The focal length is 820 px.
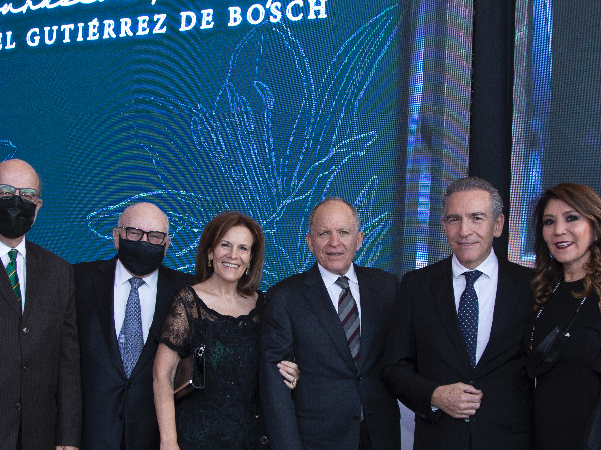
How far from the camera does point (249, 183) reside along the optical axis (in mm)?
4881

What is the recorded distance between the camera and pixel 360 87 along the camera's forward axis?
461 cm

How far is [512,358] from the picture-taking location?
2373 millimetres

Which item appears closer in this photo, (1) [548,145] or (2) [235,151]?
(1) [548,145]

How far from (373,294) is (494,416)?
56 centimetres

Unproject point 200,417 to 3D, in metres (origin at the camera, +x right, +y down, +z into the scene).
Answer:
(-0.31, 0.60, 2.50)

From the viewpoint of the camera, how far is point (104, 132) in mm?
5384

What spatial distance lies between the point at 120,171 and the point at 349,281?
3.00m

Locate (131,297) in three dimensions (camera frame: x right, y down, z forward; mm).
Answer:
(-592, 255, 2838)

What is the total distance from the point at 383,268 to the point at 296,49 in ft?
4.58

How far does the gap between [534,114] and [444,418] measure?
2.24 meters

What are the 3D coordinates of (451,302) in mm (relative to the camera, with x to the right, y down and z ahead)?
(458, 239, 2477)

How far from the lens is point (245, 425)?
8.29ft

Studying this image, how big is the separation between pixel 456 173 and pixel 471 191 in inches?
73.2

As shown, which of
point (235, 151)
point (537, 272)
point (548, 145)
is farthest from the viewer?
point (235, 151)

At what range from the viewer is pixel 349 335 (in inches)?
102

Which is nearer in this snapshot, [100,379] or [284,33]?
[100,379]

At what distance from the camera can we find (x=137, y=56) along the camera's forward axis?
5.34 meters

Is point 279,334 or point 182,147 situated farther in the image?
point 182,147

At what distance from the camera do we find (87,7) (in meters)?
5.55

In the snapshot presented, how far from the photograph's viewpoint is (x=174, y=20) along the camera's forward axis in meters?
5.25

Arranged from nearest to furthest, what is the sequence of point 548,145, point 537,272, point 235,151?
point 537,272, point 548,145, point 235,151

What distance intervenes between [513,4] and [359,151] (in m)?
1.13
